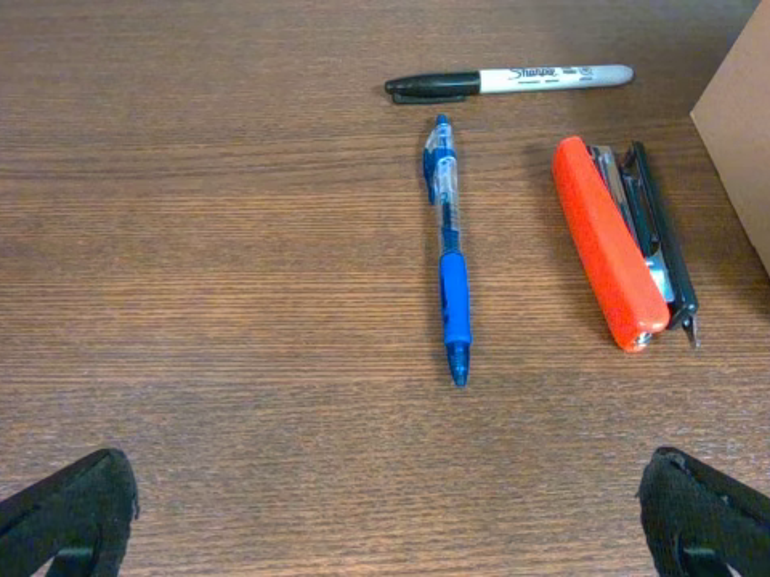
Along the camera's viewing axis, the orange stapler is 22.4 centimetres out.
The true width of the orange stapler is 4.1 centimetres.
